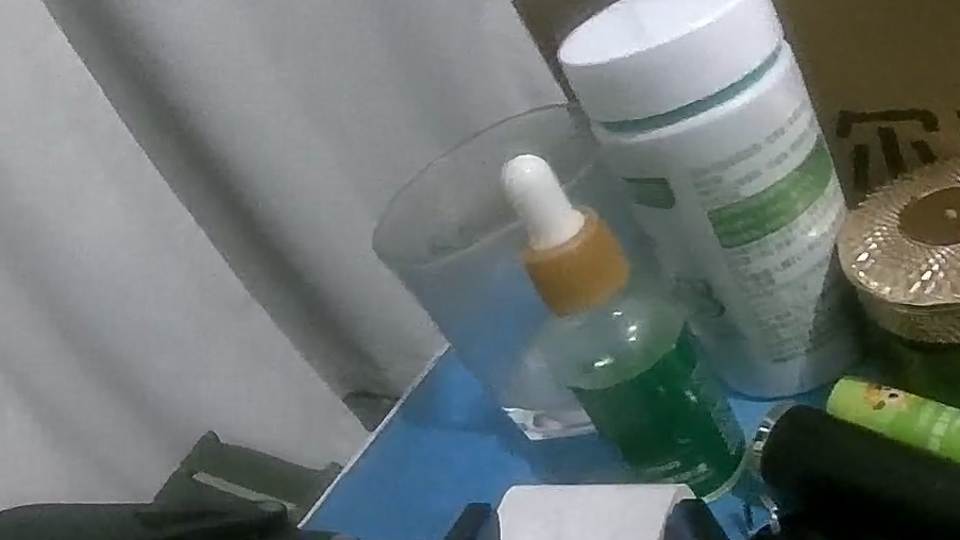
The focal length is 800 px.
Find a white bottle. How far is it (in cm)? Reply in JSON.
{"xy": [689, 84], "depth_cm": 15.6}
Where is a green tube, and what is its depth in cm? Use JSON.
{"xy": [913, 420], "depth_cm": 16.4}
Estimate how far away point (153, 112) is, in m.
0.85
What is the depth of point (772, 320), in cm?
19.1
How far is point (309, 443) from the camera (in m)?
1.02
